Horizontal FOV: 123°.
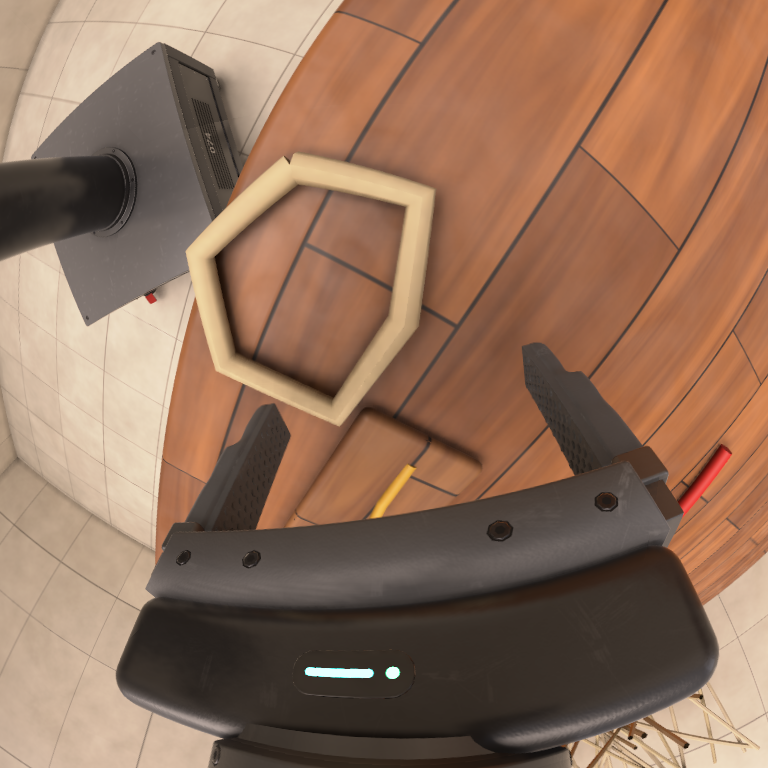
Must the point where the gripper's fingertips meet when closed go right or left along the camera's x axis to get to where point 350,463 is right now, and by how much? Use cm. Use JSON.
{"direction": "left", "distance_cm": 2.7}

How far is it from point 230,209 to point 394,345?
10.3cm

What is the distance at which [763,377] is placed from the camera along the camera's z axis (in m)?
0.18

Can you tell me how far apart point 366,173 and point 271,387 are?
118 millimetres

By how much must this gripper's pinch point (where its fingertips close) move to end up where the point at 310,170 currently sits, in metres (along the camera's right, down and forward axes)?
(-0.038, -0.097, -0.021)

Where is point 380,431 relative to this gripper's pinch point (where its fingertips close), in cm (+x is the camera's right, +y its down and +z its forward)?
(-0.8, 2.3, 5.0)

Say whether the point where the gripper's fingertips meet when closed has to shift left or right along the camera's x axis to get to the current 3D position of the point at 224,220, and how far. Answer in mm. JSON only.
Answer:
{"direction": "left", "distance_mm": 80}

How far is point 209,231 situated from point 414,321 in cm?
10.9

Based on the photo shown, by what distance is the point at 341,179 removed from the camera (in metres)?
0.14

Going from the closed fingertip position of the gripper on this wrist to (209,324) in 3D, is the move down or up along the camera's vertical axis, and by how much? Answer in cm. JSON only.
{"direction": "up", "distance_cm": 3.5}

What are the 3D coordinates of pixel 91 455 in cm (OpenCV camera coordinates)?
(-143.5, 35.1, 131.6)

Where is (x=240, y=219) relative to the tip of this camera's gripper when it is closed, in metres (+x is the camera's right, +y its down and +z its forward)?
(-0.072, -0.080, -0.011)

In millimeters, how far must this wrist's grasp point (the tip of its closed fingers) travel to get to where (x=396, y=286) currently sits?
50

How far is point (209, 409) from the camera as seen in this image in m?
0.22

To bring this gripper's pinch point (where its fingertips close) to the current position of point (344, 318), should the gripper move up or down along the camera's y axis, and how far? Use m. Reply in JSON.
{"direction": "up", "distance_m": 0.039}

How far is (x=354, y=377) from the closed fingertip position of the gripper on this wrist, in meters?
0.04

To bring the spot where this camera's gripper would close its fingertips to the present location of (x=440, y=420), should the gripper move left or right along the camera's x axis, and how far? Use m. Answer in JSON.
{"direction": "right", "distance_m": 0.028}

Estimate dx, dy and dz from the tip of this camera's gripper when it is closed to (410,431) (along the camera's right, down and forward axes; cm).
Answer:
(0.9, 2.3, 5.4)

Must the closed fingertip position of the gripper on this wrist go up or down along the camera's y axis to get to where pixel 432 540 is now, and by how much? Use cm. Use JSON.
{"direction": "down", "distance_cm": 2.4}

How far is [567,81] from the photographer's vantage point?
11.4cm
